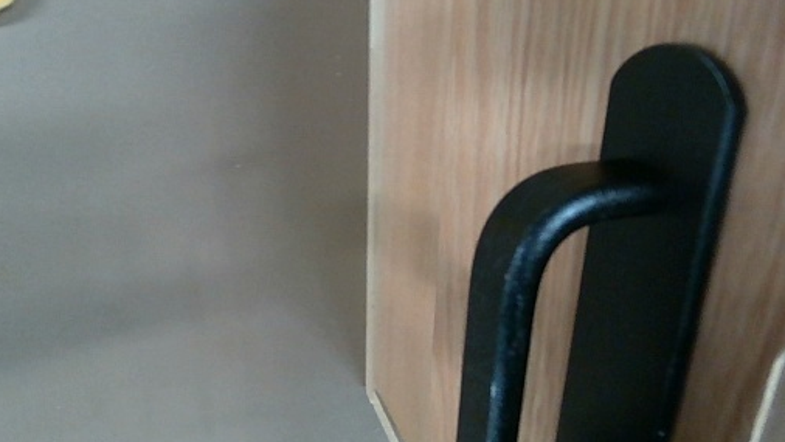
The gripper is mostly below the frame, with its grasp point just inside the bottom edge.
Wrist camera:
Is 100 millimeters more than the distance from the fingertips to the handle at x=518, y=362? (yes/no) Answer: Yes.
